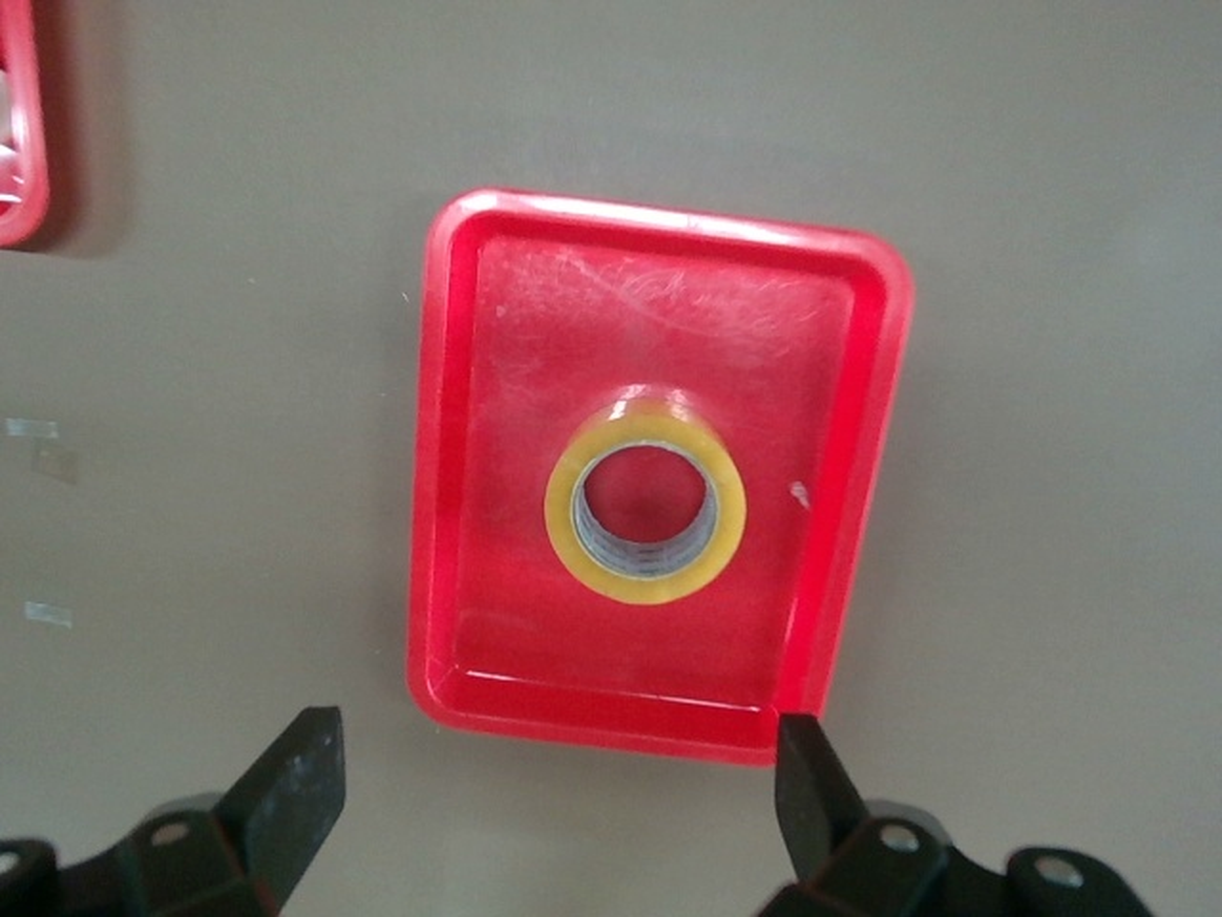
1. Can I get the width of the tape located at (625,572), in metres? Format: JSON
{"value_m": 0.113}
